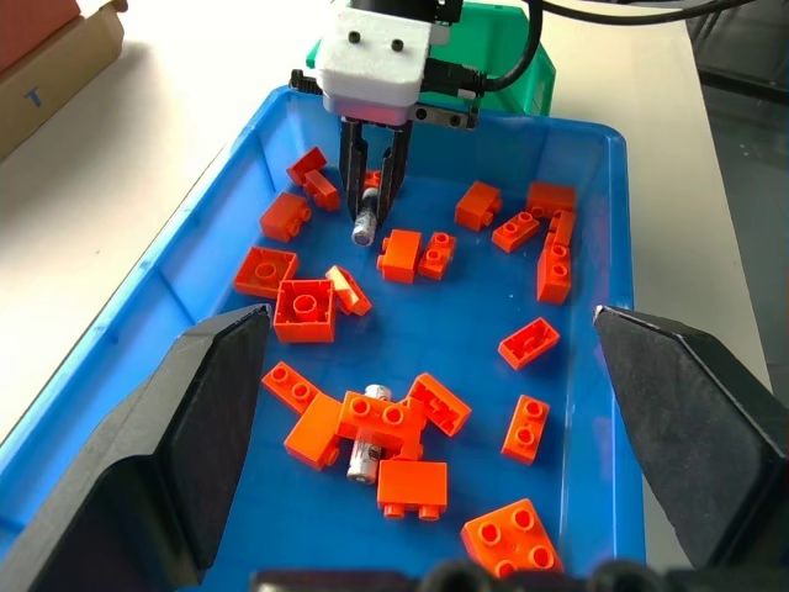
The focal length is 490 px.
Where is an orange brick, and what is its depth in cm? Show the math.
Location: (522, 443)
Endpoints: (516, 459), (535, 400)
Size in the image = √((535 − 516)² + (459 − 400)²) = 62 px
True size ≈ 2.9 cm
Distance = focal length × true size ÷ size in the image = 490 × 2.9 ÷ 62 = 22.9 cm
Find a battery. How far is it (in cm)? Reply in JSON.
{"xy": [365, 455], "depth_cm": 21.6}
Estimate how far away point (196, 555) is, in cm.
6.8
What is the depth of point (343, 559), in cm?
20.3
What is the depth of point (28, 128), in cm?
38.9
